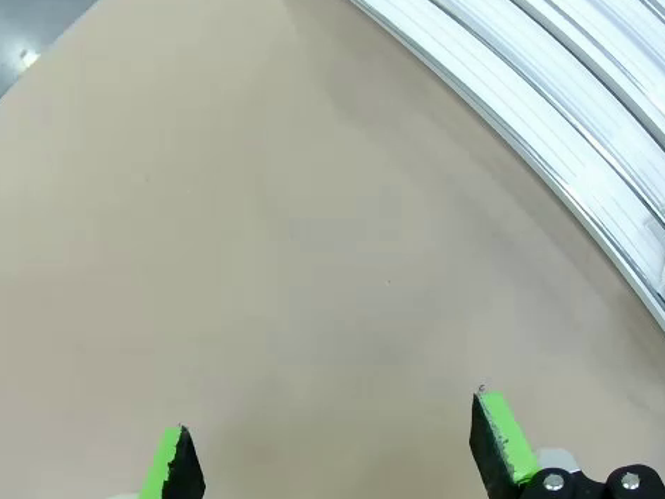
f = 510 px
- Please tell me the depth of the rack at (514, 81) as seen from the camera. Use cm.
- 24.8 centimetres.
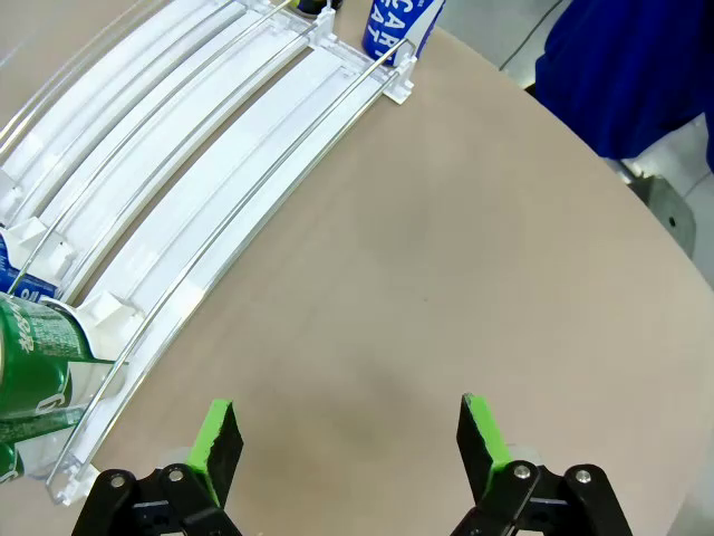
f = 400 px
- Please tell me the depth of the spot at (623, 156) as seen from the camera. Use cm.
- 61.6 centimetres.
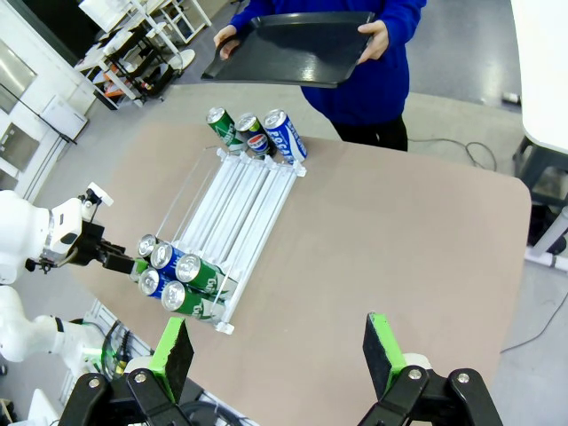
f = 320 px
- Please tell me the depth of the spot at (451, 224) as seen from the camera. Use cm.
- 53.0 centimetres.
